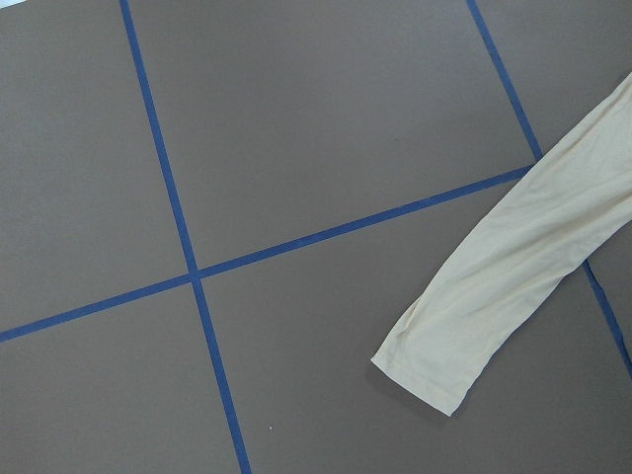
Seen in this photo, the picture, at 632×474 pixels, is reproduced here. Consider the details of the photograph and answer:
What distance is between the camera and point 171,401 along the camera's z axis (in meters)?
0.467

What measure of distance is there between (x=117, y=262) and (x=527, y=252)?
438mm

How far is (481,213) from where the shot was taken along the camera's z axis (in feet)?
1.630

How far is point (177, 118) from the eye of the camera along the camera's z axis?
529 millimetres

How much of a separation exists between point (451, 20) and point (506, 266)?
0.298 m

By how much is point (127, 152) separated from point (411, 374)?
392 millimetres

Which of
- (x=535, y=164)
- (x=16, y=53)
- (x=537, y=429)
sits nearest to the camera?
(x=537, y=429)

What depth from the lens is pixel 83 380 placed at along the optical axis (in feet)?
1.551

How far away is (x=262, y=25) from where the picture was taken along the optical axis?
1.803 feet

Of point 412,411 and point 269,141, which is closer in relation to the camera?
point 412,411

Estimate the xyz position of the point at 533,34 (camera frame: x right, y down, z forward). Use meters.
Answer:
(0.255, -0.242, 0.538)

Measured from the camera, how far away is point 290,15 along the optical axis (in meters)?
0.551

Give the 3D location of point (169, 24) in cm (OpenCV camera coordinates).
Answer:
(-17.7, -26.0, 55.3)

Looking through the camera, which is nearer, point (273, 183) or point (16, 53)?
point (273, 183)

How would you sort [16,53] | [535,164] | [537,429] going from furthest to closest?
1. [16,53]
2. [535,164]
3. [537,429]

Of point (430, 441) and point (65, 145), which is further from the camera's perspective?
point (65, 145)

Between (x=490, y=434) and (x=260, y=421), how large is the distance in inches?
8.99

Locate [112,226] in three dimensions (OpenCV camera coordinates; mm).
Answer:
(-225, -14, 505)

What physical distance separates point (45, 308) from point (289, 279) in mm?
262

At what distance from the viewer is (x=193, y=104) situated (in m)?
0.532

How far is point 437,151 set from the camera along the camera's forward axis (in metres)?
0.512

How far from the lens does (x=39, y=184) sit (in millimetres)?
518

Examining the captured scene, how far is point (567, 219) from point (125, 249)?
0.474 metres
